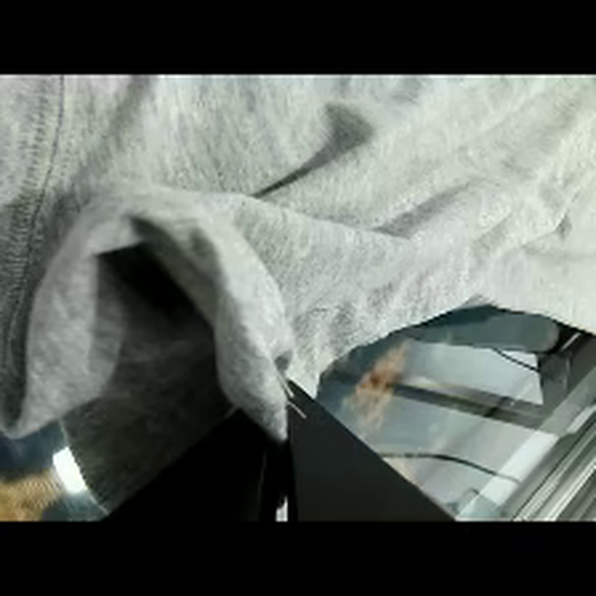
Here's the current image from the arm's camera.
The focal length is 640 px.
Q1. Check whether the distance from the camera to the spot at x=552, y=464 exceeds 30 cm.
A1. yep

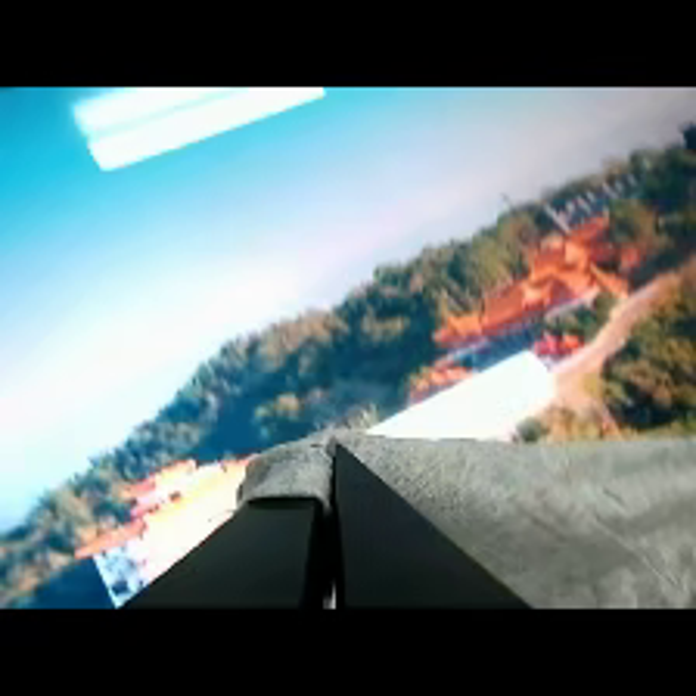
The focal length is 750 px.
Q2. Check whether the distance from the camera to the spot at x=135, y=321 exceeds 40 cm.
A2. yep

